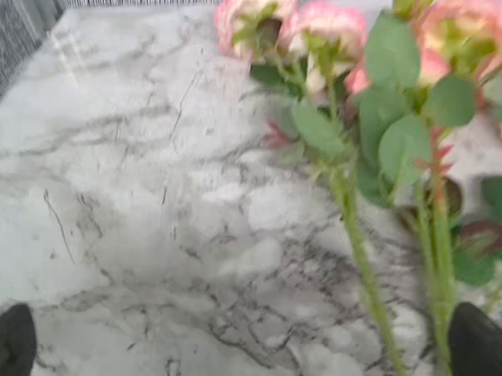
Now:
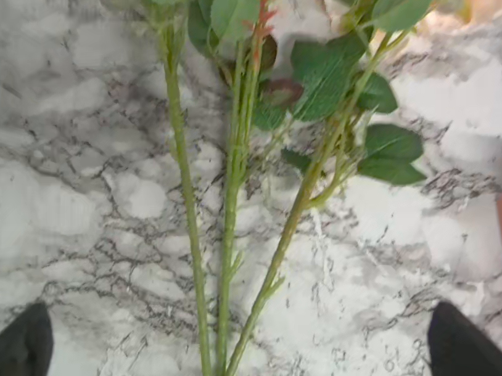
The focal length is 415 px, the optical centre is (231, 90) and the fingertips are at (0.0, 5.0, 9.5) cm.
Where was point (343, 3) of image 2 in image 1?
out of view
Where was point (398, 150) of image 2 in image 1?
out of view
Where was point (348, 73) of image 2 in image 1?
out of view
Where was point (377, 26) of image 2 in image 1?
out of view
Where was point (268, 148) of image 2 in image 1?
[484, 311]
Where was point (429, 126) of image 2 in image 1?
out of view
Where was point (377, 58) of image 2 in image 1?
out of view
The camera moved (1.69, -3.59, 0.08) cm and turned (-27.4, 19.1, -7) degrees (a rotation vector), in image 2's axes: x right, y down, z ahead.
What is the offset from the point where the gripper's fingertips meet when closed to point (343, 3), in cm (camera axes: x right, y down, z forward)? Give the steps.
In image 1: out of view, so can't triangulate
Depth by eye ≈ 28.3 cm
Right of the camera ≈ 7.6 cm
Down from the camera ≈ -5.6 cm
Offset = (right, down, depth) - fingertips = (7.6, -5.6, 28.3) - (0.0, 5.0, 9.5) = (7.6, -10.6, 18.8) cm
Would closing now pinch that exact spot? no
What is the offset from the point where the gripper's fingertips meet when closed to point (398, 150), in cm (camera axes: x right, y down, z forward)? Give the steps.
In image 1: out of view, so can't triangulate
Depth by eye ≈ 27.4 cm
Right of the camera ≈ 11.0 cm
Down from the camera ≈ 3.7 cm
Offset = (right, down, depth) - fingertips = (11.0, 3.7, 27.4) - (0.0, 5.0, 9.5) = (11.0, -1.3, 17.9) cm
Would closing now pinch that exact spot? no
